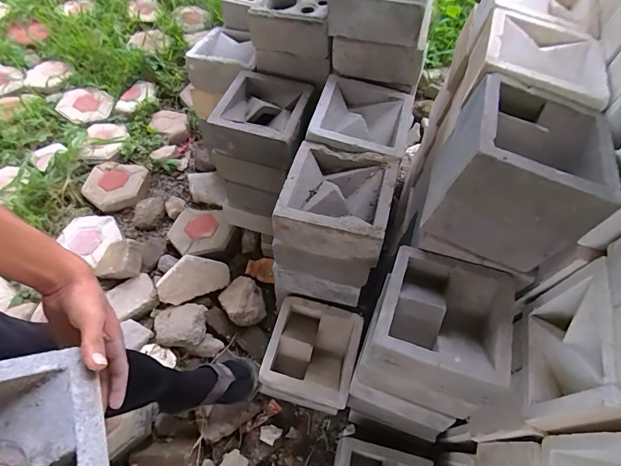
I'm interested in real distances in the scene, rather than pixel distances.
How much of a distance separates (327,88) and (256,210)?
41.6 cm

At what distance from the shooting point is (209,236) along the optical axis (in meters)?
1.172

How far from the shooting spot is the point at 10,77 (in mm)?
1534

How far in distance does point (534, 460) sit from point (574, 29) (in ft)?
2.594

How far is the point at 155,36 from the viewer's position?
5.351 ft

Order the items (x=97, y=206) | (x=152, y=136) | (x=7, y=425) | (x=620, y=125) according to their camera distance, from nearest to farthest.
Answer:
(x=7, y=425)
(x=620, y=125)
(x=97, y=206)
(x=152, y=136)

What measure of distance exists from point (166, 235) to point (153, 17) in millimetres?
1149

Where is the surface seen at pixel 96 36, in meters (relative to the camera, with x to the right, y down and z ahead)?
(-0.861, -0.789, 1.515)

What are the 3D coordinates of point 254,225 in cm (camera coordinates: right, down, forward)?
(-17.1, -2.3, 114.8)

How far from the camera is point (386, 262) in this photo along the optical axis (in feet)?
4.011

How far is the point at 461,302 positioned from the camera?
2.125ft

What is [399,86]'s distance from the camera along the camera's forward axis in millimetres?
864

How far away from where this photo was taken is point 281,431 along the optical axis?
929mm

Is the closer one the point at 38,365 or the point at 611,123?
the point at 38,365

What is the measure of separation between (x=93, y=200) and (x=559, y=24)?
1345 mm

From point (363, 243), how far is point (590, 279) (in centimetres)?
33.9

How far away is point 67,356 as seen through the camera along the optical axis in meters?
0.375

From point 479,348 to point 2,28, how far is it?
2253mm

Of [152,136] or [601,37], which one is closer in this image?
[601,37]

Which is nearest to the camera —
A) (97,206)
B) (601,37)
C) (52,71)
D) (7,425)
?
(7,425)

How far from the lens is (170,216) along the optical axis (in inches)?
48.50

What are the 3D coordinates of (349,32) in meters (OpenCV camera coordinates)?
(0.084, -0.428, 0.806)

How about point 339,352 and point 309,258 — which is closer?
point 309,258
